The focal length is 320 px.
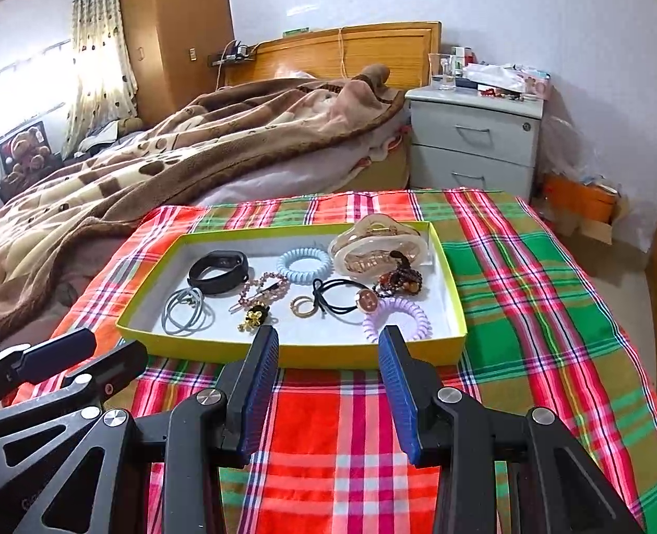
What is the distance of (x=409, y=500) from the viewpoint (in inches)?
5.57

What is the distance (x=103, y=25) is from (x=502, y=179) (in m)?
2.77

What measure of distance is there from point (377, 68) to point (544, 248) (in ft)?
2.98

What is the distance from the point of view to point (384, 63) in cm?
114.0

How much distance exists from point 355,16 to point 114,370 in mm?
1678

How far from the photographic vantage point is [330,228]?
1.058 ft

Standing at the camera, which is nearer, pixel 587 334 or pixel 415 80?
pixel 587 334

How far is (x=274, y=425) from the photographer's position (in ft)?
0.62

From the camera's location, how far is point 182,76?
5.233 ft

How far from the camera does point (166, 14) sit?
51.32 inches

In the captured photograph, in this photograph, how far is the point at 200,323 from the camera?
26.8 cm

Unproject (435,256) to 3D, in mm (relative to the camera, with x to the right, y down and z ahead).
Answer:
(99, -10, 285)

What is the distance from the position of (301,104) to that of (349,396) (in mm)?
1077

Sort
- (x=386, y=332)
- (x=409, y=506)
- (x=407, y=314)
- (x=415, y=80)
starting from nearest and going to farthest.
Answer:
(x=386, y=332) → (x=409, y=506) → (x=407, y=314) → (x=415, y=80)

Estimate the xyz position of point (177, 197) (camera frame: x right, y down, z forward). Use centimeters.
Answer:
(-28.7, -13.0, 55.4)

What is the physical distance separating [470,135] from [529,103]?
0.698 feet

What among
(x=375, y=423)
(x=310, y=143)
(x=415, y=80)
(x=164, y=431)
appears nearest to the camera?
(x=164, y=431)

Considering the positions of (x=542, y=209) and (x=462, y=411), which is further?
(x=542, y=209)

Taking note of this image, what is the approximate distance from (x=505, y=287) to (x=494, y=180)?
0.67 metres

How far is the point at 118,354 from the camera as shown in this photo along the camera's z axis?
122 millimetres

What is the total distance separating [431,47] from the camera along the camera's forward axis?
98.1 cm

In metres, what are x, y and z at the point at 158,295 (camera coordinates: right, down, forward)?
(-0.171, 0.030, 0.292)
